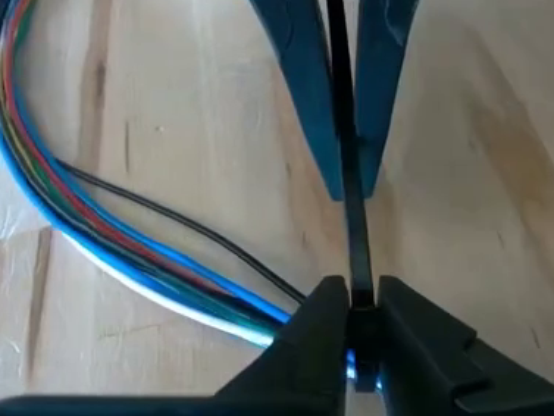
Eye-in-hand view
> So how far away from us is the spot at column 85, row 232 in this picture?
Approx. 15.1 cm.
> How far does the camera sit from the spot at column 68, row 69?
Approx. 19.8 cm.
> What's the depth to the spot at column 9, row 310?
Approx. 14.6 cm.
> Please estimate how far the spot at column 13, row 16 lies from the spot at column 68, row 69.
Approx. 5.0 cm.
> camera to the spot at column 15, row 11 distance pls
Approx. 22.4 cm.
